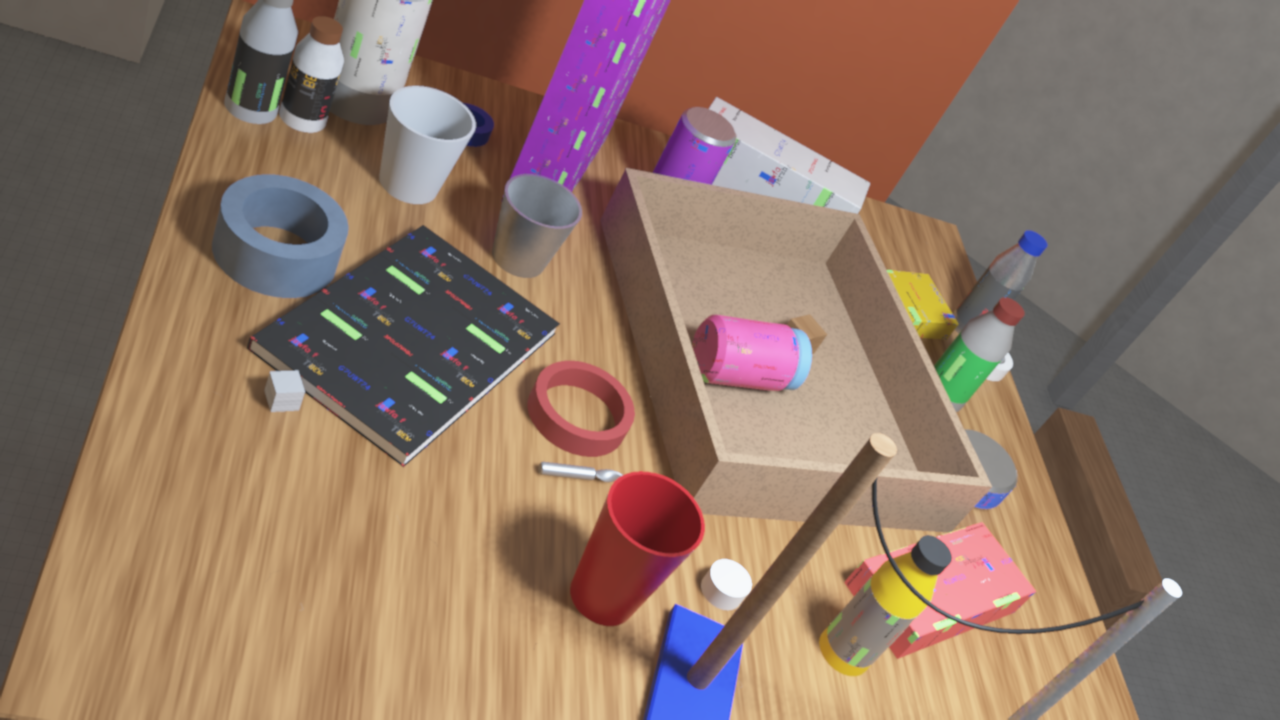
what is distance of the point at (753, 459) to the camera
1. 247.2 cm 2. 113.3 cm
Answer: 2.
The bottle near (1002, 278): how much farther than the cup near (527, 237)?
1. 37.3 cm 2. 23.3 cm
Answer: 2.
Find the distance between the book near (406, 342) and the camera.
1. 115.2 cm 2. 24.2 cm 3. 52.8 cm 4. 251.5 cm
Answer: 1.
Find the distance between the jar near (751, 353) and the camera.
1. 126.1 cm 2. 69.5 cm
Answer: 1.
